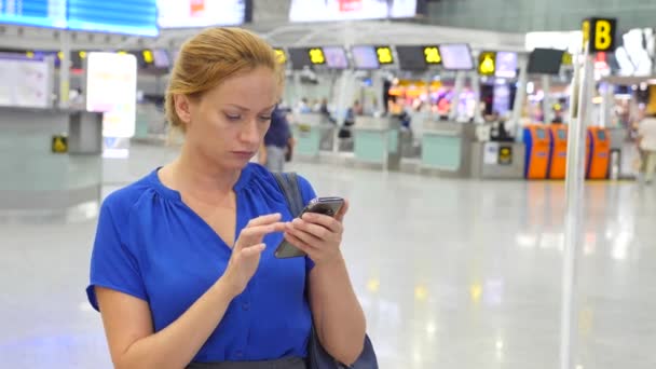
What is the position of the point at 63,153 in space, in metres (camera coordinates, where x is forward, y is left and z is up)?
(11.01, 2.90, 0.34)

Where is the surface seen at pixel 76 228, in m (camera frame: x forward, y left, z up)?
(9.66, 2.42, -0.42)

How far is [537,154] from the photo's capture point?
2000cm

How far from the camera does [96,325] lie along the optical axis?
5.60 m

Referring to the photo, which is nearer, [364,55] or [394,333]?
[394,333]

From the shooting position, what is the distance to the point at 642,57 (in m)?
29.5

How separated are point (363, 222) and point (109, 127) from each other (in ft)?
15.5

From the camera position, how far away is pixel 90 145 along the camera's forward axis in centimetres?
1142

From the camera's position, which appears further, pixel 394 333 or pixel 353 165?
pixel 353 165

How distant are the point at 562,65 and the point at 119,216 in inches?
819

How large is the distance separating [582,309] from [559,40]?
91.5 ft

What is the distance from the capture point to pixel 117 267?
1.77 meters

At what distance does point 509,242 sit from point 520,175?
1032 centimetres

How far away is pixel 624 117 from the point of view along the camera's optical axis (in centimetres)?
4703

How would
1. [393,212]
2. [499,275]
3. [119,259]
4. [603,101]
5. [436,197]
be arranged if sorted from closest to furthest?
[119,259] < [499,275] < [393,212] < [436,197] < [603,101]

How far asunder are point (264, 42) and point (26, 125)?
9326 millimetres

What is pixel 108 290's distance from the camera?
177 cm

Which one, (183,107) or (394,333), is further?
(394,333)

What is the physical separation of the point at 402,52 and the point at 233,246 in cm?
2043

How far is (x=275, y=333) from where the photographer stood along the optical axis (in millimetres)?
1852

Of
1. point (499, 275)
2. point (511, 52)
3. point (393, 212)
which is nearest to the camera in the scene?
point (499, 275)

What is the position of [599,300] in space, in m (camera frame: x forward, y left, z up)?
(7.00, -1.89, -0.81)

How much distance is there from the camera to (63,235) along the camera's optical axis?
911 centimetres
